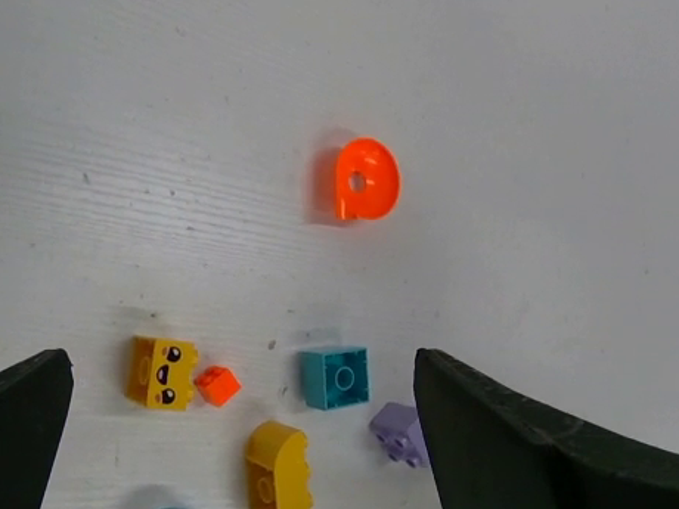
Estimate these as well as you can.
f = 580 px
Q: If this photo were rotated 180 degrees, which side of the teal block at pixel (x=334, y=372) would the yellow face block at pixel (x=163, y=363) be on: right or left?
A: right
Q: Which edge should a side-to-side scan start from, right or left, if the teal block at pixel (x=334, y=372) is meant to come ahead of the yellow face block at pixel (x=163, y=363)?
A: right
